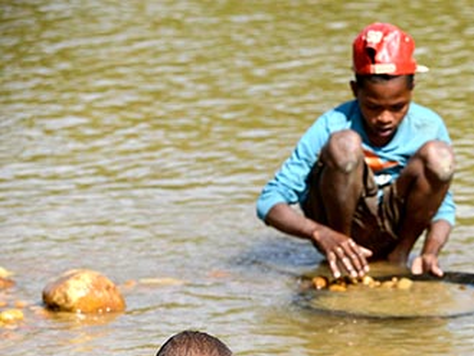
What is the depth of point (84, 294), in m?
13.227
